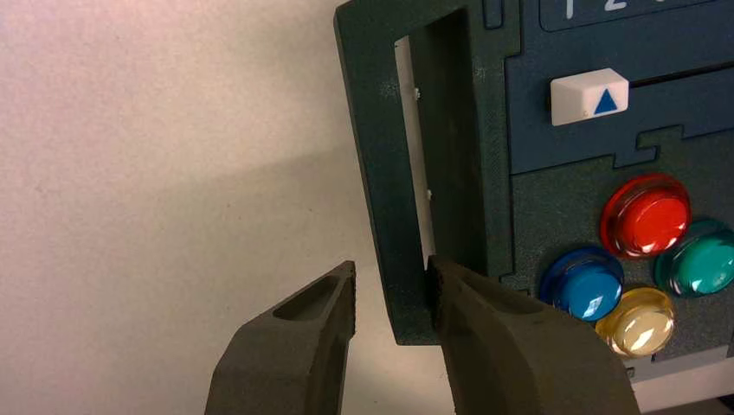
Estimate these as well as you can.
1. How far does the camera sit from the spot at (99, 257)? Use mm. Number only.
201
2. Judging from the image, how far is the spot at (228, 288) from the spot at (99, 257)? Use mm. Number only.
69
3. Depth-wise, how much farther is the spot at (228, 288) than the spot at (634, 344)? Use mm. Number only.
67
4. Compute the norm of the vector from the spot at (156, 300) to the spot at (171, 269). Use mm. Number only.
23
